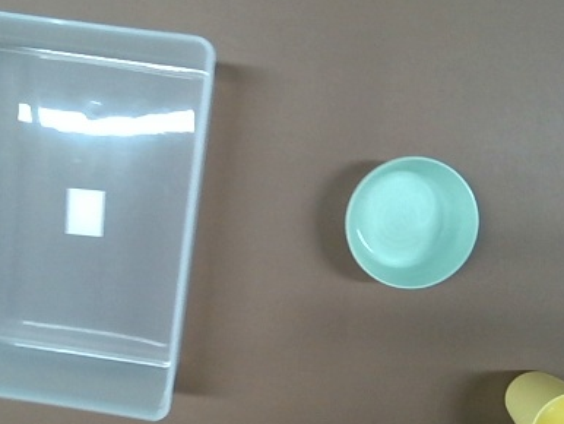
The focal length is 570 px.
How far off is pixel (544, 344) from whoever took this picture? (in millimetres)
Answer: 579
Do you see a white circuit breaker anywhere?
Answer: No
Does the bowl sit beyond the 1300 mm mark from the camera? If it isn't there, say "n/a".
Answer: No
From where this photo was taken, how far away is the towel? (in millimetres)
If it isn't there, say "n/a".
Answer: n/a
